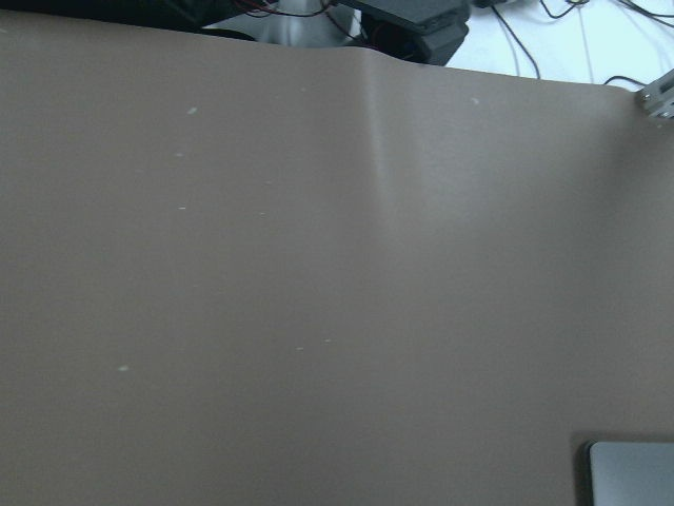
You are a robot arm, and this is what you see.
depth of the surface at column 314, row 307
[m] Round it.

0.41 meters

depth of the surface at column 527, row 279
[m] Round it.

0.46 meters

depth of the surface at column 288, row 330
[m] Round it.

0.40 meters

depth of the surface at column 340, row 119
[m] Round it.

0.45 meters

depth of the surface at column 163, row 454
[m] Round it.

0.36 meters

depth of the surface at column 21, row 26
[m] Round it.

0.41 meters

